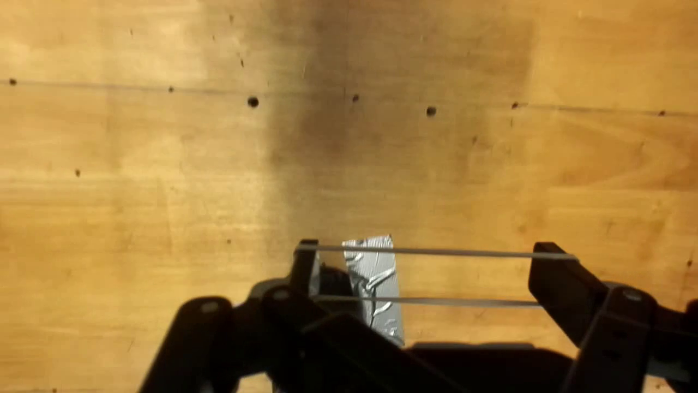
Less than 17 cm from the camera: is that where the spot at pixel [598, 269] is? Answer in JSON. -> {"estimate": false}
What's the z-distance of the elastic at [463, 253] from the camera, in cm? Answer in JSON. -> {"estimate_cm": 39.5}
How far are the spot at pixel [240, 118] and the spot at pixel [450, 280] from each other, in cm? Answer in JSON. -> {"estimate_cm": 25.9}
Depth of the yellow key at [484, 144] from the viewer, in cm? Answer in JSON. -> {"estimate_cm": null}
